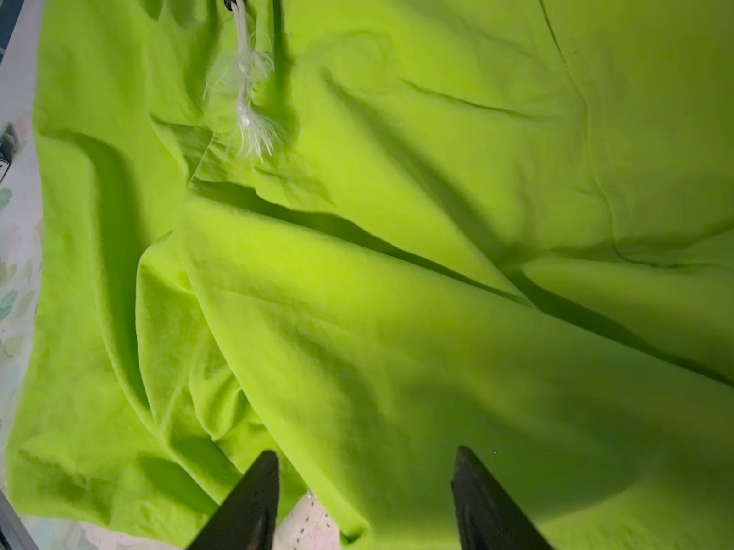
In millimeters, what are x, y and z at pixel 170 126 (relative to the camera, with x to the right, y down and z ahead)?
(-147, -104, 234)

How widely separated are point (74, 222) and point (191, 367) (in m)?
0.170

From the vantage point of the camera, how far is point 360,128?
0.177 m

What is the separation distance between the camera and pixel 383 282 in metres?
0.152

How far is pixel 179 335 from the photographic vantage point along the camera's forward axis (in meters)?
0.200

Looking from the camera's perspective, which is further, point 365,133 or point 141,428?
point 141,428

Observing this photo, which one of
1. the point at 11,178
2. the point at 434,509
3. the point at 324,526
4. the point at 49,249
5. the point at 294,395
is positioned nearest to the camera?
the point at 434,509

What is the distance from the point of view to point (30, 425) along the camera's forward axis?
22.1 cm

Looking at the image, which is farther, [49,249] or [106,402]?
[49,249]

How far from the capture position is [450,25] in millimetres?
182

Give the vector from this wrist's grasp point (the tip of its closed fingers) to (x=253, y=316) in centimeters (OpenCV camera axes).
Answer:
(-5.7, -3.3, 6.9)

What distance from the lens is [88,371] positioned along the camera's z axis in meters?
0.225

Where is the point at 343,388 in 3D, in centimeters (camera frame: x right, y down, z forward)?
(-1.1, 4.9, 14.1)

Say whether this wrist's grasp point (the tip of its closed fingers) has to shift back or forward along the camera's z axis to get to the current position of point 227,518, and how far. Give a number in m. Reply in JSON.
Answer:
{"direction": "back", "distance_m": 0.027}

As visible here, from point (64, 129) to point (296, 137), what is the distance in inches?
8.64

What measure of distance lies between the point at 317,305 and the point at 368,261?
3.4cm

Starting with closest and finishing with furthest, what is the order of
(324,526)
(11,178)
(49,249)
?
(324,526) < (49,249) < (11,178)

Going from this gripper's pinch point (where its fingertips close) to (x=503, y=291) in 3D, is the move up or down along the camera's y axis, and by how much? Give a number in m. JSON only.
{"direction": "up", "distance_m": 0.046}

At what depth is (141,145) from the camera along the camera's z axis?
0.831 feet

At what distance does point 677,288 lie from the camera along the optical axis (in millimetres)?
129

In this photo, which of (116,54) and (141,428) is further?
(116,54)

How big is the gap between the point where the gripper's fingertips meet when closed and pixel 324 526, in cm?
11.5

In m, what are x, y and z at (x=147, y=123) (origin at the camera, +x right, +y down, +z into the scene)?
(-0.178, -0.114, 0.252)

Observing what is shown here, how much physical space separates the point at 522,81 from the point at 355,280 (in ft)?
0.430

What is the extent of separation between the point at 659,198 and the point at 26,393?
0.425 meters

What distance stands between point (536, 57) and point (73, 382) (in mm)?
364

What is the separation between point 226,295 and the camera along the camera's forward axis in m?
0.169
